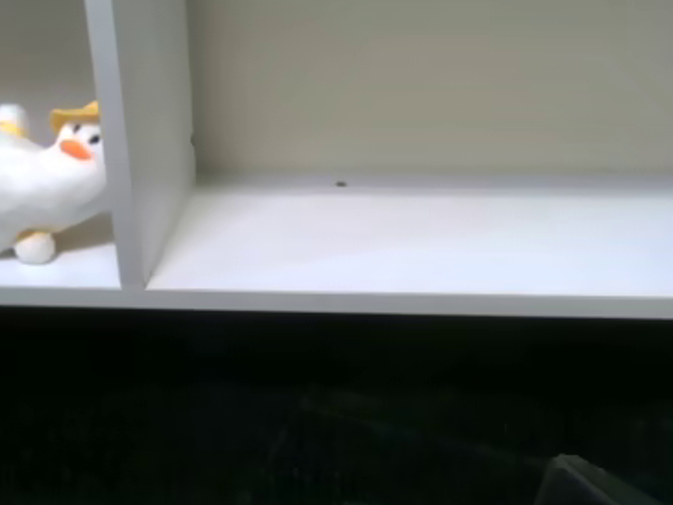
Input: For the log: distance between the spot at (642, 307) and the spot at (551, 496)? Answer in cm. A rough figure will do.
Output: 25 centimetres.
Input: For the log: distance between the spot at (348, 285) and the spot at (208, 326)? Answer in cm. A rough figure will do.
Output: 16 centimetres.
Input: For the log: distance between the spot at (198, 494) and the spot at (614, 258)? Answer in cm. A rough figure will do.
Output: 26 centimetres.
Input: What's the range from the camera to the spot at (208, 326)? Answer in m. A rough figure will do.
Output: 0.43 metres.
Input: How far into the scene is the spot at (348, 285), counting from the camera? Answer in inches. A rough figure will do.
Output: 12 inches.
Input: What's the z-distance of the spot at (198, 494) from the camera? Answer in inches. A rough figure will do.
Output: 12 inches.
